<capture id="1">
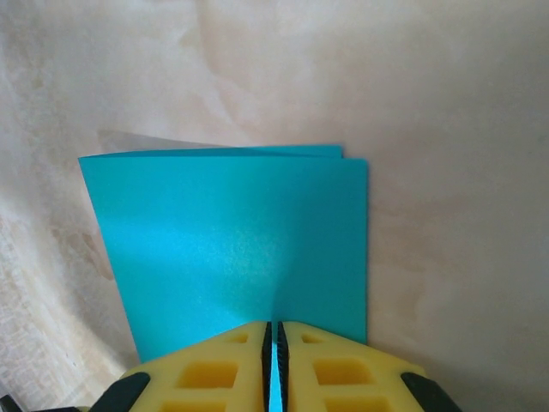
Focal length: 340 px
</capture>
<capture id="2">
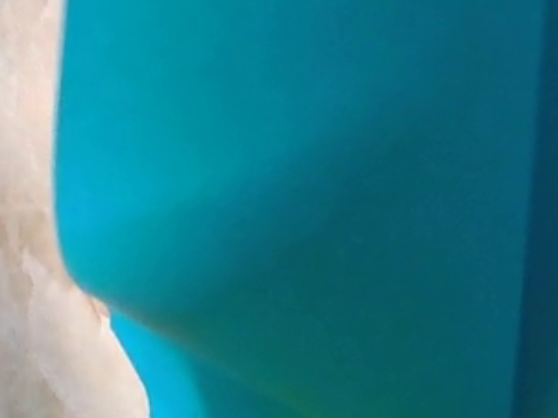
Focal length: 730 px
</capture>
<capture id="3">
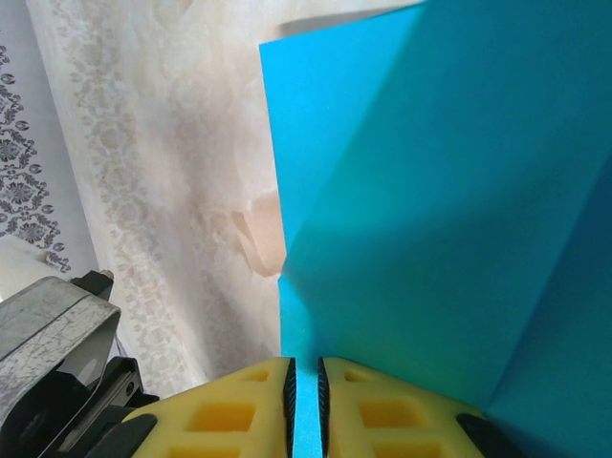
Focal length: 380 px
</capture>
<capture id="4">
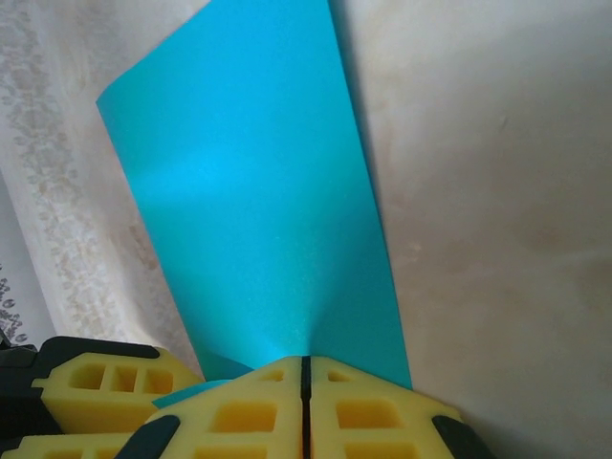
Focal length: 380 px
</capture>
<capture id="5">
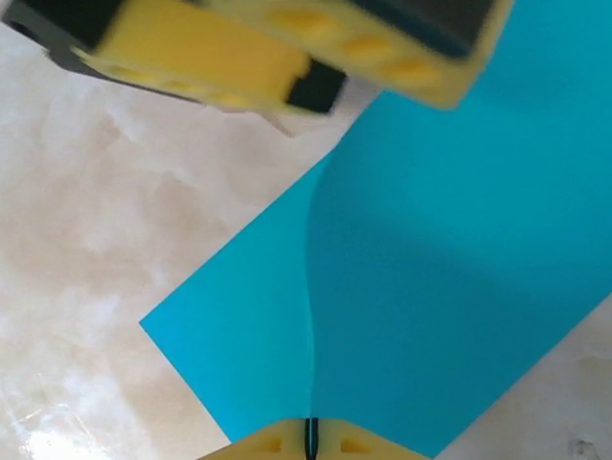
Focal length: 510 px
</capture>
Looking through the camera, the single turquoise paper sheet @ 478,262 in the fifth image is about 16 centimetres away.
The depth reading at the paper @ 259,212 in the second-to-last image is 9 centimetres.
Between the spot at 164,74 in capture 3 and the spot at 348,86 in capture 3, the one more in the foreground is the spot at 348,86 in capture 3.
